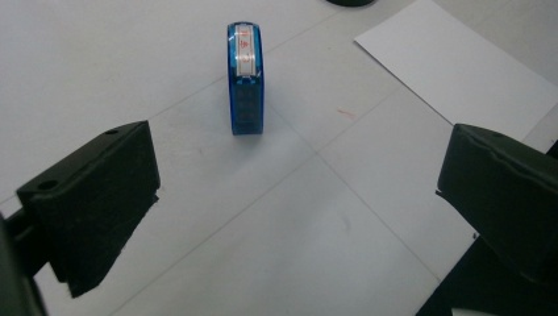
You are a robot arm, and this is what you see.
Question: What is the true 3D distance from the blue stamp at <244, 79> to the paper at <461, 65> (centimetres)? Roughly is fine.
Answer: 20

